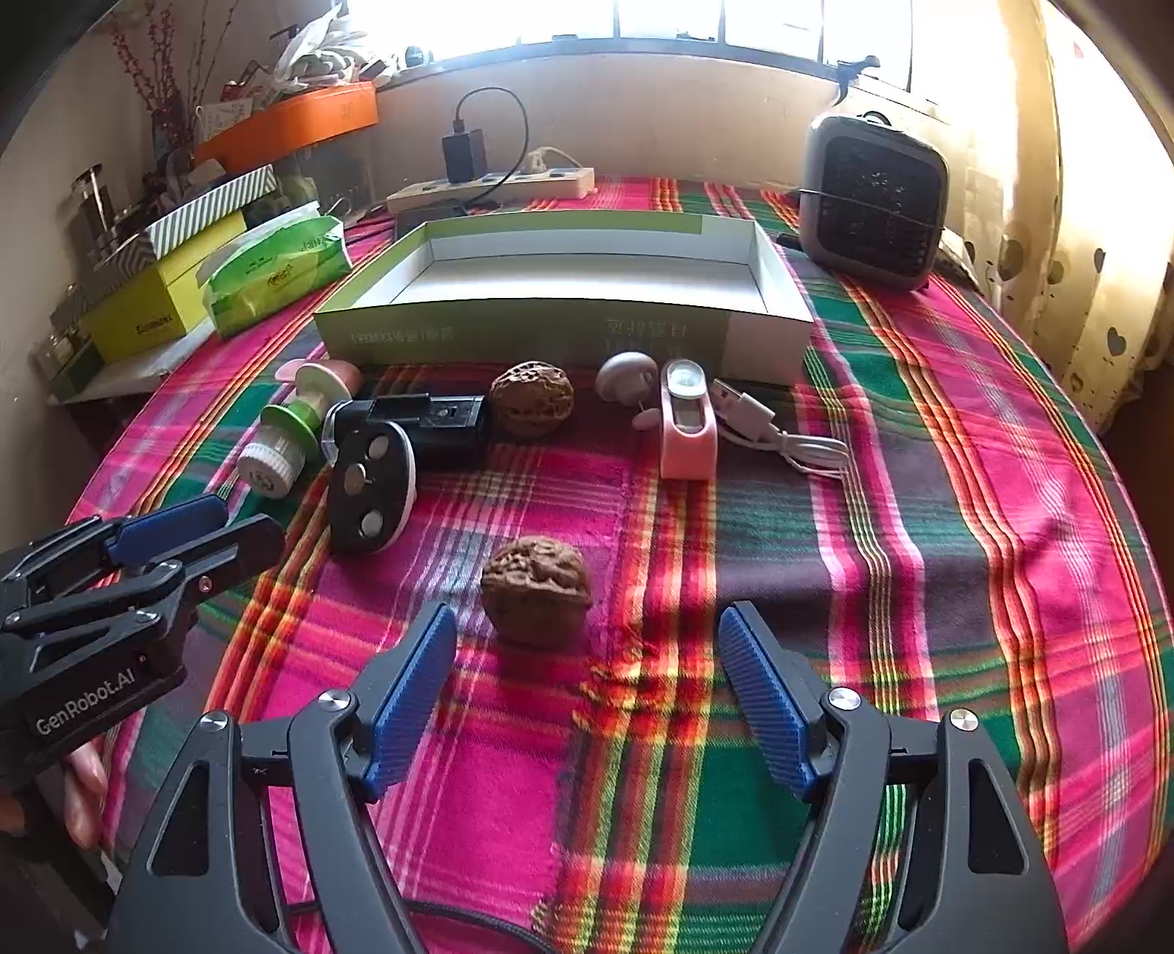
Out of the green tissue pack and the walnut near 536,584, the one further from the camera is the green tissue pack.
For the walnut near 536,584, the width is 3 centimetres.
